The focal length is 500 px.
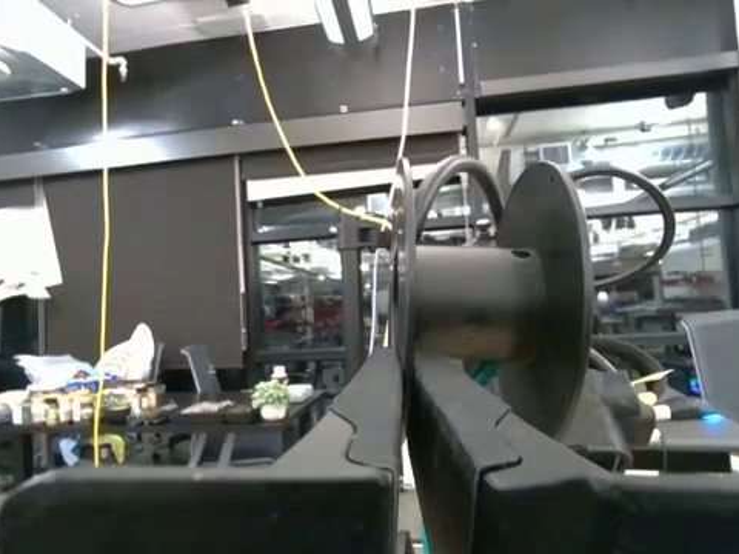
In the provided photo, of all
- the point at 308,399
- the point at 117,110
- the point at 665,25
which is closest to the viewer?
the point at 308,399

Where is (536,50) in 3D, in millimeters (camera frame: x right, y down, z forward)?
(1095, -1498, 3339)

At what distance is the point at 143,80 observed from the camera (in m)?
3.62

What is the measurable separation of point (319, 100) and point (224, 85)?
75.7 cm

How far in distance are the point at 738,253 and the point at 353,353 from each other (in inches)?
132.00

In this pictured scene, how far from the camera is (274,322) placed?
141.85 inches

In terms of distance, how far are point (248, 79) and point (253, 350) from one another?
1.94 metres

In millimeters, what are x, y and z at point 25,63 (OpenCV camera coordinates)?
(-2397, -1487, 3321)

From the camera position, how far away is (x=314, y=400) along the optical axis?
224.0 cm

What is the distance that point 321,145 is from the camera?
11.156 ft

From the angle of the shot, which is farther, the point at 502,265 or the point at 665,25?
the point at 665,25

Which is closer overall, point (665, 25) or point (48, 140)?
point (665, 25)

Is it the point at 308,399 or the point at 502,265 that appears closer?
the point at 502,265

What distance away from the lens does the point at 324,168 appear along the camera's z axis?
11.233 feet

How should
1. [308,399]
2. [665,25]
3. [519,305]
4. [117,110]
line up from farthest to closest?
[117,110]
[665,25]
[308,399]
[519,305]

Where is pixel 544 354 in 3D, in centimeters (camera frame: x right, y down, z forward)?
(4.4, 2.0, 12.8)

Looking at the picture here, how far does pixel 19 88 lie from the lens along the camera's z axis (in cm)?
360.5

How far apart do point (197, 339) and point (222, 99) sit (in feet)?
5.67

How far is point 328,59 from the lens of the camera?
338.9cm

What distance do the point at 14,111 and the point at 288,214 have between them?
2.33m

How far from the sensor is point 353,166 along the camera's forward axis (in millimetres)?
3411

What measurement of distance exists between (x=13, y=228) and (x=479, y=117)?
3.55 m

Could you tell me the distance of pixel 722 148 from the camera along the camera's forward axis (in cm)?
337.5
